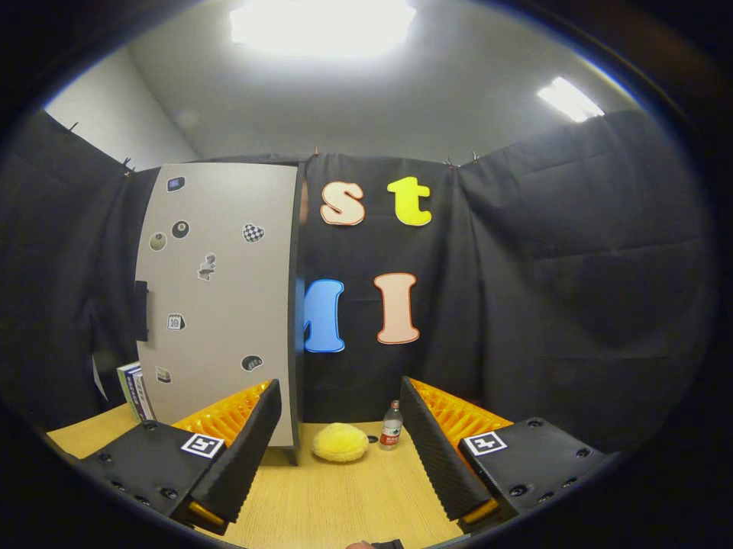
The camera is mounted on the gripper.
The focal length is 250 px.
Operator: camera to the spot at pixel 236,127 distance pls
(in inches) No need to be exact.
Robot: 71 in
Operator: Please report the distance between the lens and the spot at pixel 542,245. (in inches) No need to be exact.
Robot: 28 in
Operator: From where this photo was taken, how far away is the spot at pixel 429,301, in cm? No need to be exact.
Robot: 100 cm
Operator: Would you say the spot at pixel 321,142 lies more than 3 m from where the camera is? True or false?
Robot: false
